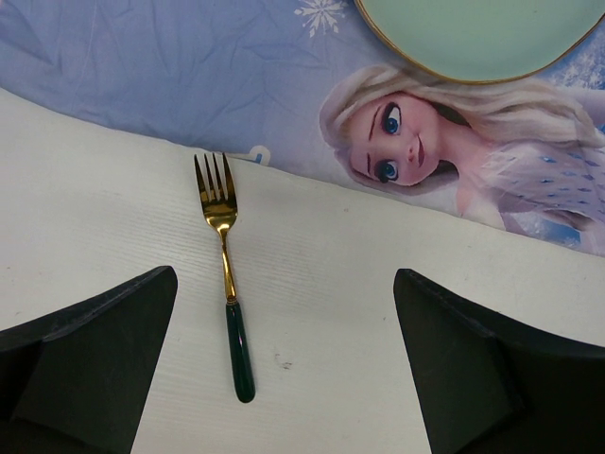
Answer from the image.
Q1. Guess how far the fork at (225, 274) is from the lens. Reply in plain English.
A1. As far as I can tell, the fork at (225, 274) is 26.6 centimeters from the camera.

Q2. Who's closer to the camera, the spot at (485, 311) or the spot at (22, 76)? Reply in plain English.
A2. Measured from the camera, the closer of the spot at (485, 311) and the spot at (22, 76) is the spot at (485, 311).

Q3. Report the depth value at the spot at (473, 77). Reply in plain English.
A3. The distance from the camera to the spot at (473, 77) is 23.5 centimeters.

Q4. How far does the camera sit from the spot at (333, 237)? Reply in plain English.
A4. Along the camera's viewing axis, the spot at (333, 237) is 27.0 centimeters out.

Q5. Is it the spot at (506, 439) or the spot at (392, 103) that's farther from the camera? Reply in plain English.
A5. Measured from the camera, the farther of the spot at (506, 439) and the spot at (392, 103) is the spot at (392, 103).

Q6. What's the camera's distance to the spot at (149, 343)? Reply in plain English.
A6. As far as I can tell, the spot at (149, 343) is 12.4 centimeters from the camera.

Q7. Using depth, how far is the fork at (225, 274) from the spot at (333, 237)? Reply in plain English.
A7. The direct distance between the fork at (225, 274) and the spot at (333, 237) works out to 8.2 centimeters.

